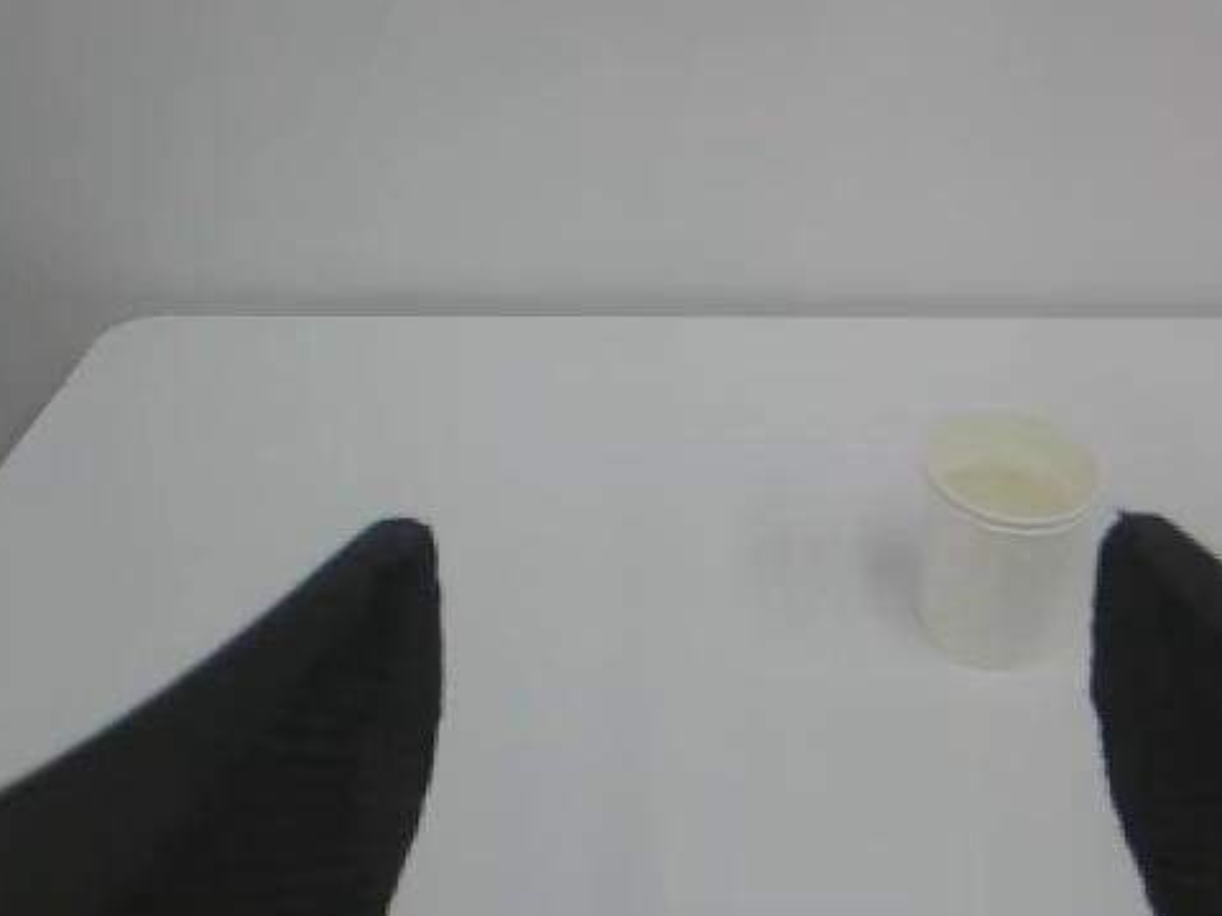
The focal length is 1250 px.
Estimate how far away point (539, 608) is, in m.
0.523
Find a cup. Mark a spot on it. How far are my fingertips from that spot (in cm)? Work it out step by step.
Where the fingertips would meet: pixel (768, 611), depth ≈ 12.0 cm
Cup: pixel (1014, 480), depth ≈ 52.5 cm
Forward = object depth - fingertip depth = 52.5 - 12.0 = 40.5 cm
Right of the fingertips ≈ 11.0 cm
Down from the fingertips ≈ 5.2 cm
Straight-line distance = sqrt(forward^2 + right^2 + down^2) = sqrt(40.5^2 + 11.0^2 + 5.2^2) = 42.3 cm
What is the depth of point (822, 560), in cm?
55.7
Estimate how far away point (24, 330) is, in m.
0.738
